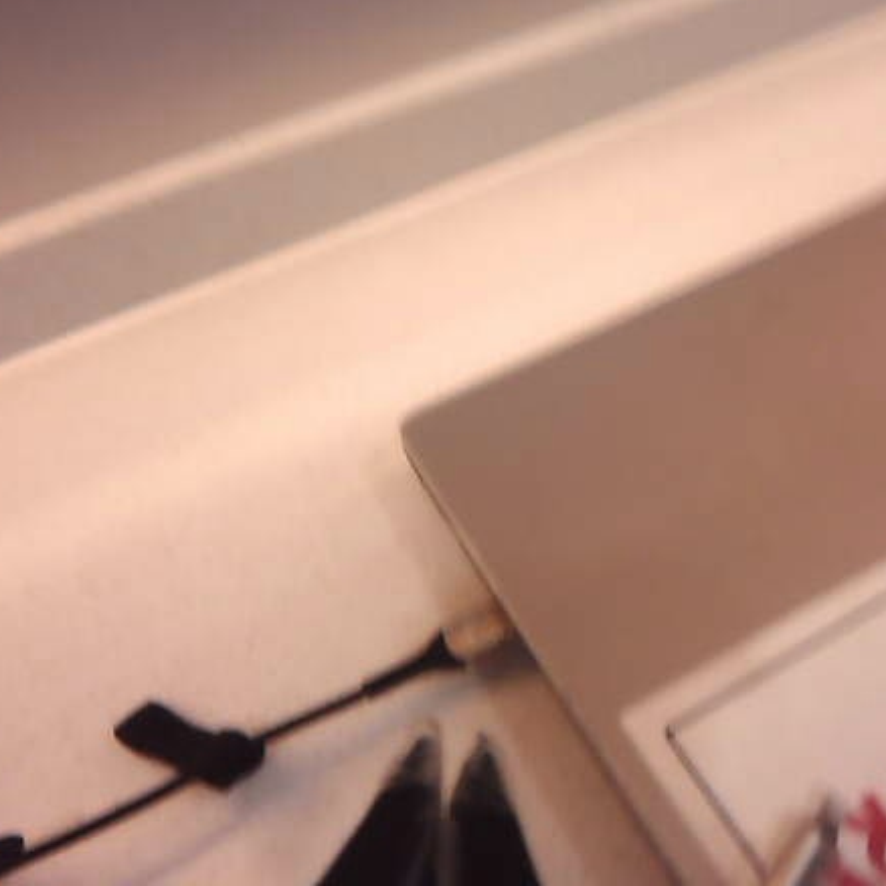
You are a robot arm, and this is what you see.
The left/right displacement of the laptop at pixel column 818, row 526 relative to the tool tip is 3.2 in to the right.
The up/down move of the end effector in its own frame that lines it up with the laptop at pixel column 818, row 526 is 2.7 in down.
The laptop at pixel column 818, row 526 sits 9.6 in from the camera.
